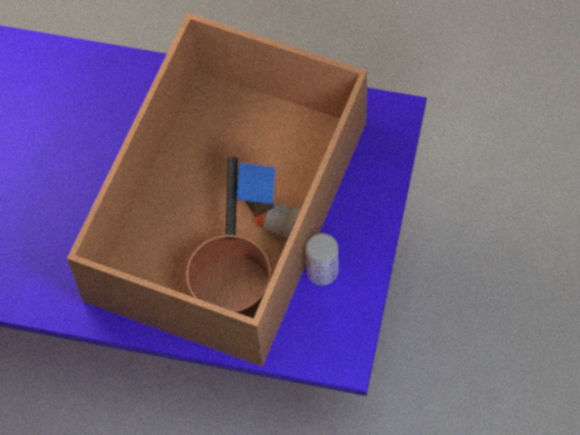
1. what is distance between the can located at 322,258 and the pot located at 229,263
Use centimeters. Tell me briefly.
Roughly 23 cm.
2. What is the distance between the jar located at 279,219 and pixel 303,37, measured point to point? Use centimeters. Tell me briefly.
It comes to 111 cm.
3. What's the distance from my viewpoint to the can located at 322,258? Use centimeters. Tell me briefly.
The can located at 322,258 sits about 342 cm away.
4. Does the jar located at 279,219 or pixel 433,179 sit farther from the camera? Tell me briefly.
That's pixel 433,179.
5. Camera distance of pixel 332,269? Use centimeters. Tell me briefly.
It's about 347 cm away.
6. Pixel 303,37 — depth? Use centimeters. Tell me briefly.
Around 452 cm.
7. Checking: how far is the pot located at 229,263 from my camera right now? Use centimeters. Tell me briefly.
It's 355 cm away.
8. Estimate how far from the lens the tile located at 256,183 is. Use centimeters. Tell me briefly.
348 cm.
